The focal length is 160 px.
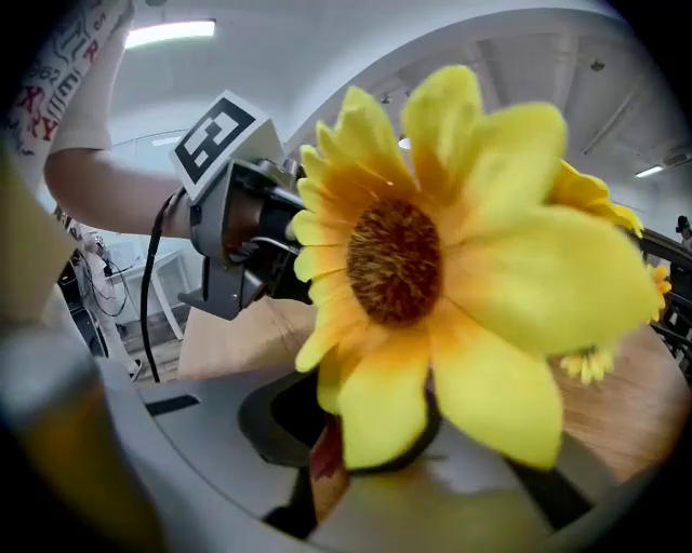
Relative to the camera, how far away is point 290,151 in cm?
222.3

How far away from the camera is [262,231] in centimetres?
9.7

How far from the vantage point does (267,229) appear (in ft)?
0.32

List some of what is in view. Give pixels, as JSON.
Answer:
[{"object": "cloth", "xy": [324, 467]}, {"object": "lowest sunflower", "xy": [400, 259]}]
